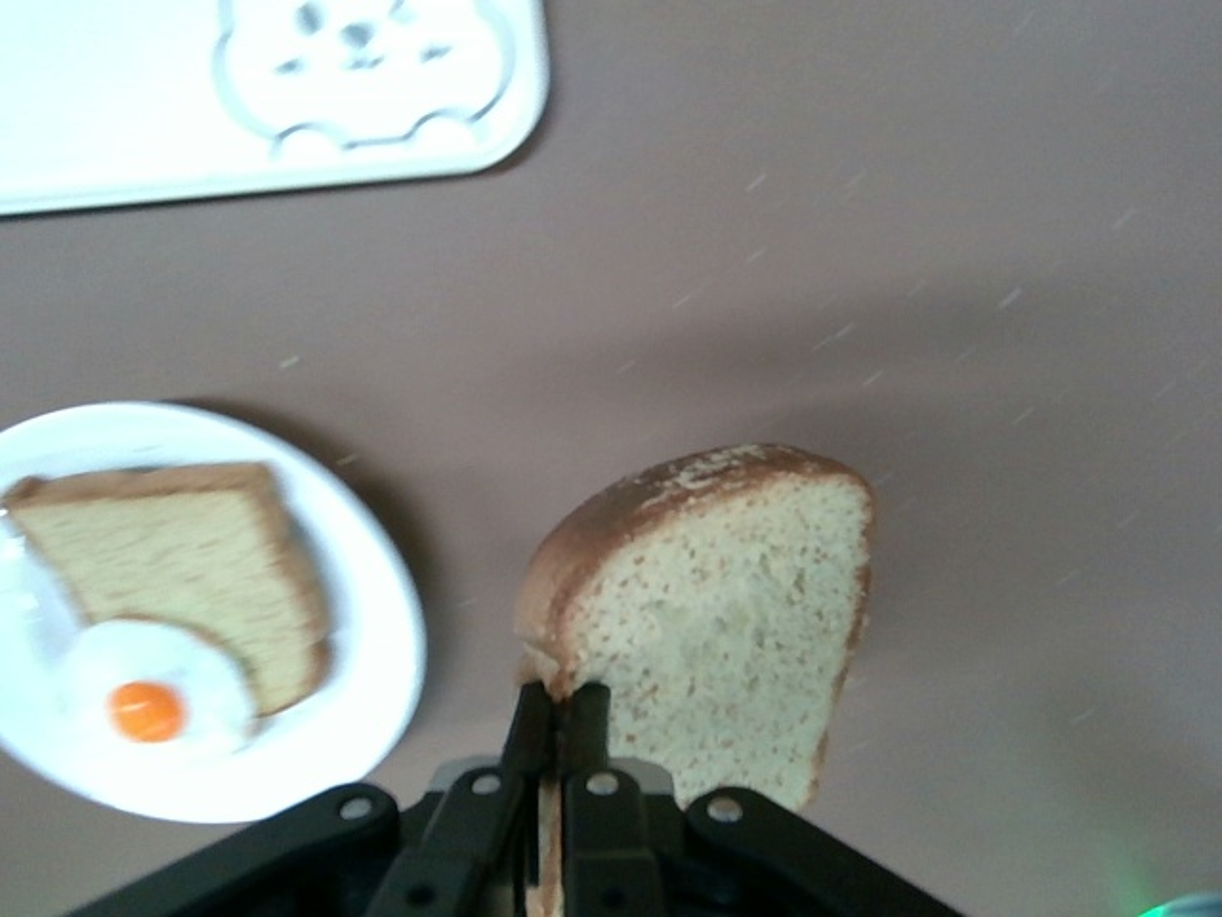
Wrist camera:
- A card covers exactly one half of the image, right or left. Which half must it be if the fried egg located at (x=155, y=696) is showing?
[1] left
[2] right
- 2
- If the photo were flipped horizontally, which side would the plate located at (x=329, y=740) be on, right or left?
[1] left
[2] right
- 2
